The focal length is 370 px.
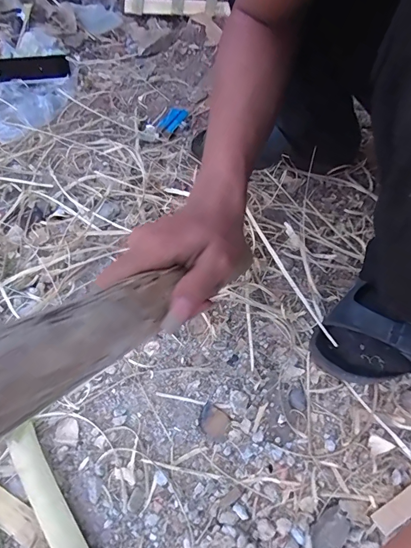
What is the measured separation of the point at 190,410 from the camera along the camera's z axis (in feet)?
1.274

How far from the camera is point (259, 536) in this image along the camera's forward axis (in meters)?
0.324

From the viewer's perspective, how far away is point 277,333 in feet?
1.471

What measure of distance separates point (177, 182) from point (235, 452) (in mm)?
400

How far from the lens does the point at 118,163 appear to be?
615 mm

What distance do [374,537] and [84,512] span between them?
0.267 m

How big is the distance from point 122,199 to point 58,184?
0.102 metres

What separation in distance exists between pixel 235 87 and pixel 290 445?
35.1cm

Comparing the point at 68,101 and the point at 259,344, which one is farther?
the point at 68,101

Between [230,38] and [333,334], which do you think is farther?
[333,334]

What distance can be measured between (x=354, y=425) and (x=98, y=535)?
0.898 feet

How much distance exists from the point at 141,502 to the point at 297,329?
0.254 meters

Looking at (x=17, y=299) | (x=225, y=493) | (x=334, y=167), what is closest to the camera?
(x=225, y=493)

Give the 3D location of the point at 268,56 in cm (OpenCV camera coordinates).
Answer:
(5.8, -20.1, 35.6)

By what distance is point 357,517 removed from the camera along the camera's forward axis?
1.105 feet

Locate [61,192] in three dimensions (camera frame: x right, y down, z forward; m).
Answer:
(-0.221, -0.124, 0.559)

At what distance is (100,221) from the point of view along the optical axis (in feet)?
1.685

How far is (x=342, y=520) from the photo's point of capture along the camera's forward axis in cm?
33.1

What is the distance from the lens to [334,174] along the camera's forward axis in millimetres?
615

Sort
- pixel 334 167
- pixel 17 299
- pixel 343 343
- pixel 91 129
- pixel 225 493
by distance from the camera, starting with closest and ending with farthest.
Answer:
pixel 225 493 < pixel 343 343 < pixel 17 299 < pixel 334 167 < pixel 91 129

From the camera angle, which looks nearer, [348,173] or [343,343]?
[343,343]

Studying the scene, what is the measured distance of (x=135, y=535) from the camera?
0.324m

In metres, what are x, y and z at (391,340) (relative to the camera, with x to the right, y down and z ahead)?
(0.199, 0.071, 0.404)
